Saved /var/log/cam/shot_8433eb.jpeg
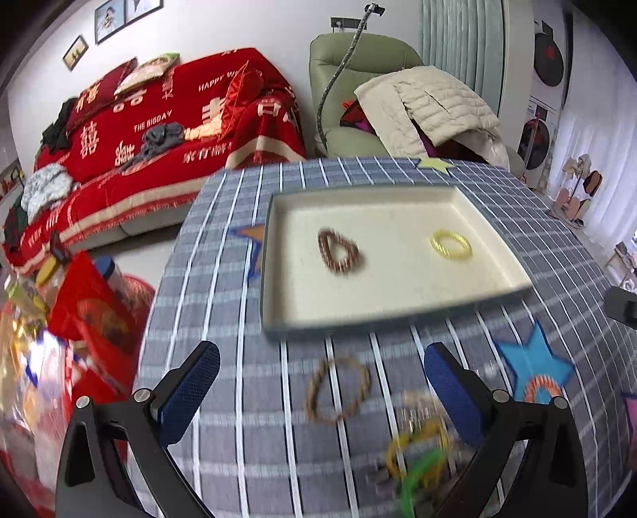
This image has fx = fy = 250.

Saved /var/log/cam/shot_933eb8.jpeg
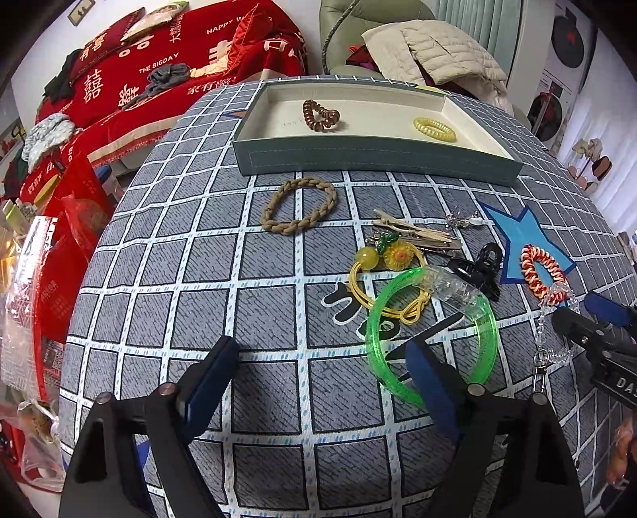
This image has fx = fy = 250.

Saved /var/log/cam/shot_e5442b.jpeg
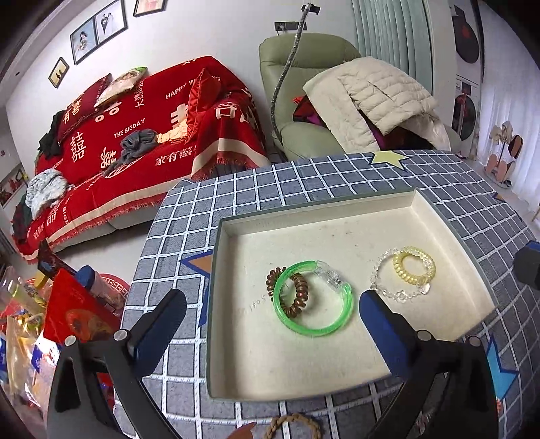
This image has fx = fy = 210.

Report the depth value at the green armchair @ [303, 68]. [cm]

94.8

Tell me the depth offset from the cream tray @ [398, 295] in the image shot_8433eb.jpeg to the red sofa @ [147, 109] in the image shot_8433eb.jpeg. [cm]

79.0

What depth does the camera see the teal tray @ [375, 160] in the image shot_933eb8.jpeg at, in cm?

18.9

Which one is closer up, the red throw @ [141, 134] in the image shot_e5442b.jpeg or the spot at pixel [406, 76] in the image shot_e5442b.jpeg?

spot at pixel [406, 76] in the image shot_e5442b.jpeg

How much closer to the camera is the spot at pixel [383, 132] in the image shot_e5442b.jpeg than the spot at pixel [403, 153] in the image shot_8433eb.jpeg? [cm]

11.5

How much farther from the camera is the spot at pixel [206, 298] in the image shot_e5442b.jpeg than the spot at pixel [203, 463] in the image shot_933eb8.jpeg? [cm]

13.7

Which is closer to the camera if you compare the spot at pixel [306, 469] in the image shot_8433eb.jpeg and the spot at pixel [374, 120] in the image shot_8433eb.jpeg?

spot at pixel [306, 469] in the image shot_8433eb.jpeg

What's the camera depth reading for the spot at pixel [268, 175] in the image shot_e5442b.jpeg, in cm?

39.1

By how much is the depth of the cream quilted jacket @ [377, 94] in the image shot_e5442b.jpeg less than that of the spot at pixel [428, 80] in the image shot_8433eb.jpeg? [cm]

9.4

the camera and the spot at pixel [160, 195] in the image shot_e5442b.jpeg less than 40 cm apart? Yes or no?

no

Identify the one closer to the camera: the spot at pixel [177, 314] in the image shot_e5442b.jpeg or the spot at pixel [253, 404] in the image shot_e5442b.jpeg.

spot at pixel [177, 314] in the image shot_e5442b.jpeg

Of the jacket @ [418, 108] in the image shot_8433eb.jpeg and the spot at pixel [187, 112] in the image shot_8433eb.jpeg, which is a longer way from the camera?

spot at pixel [187, 112] in the image shot_8433eb.jpeg

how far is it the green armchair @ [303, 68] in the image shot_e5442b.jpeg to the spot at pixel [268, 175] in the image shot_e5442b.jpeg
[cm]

104.3

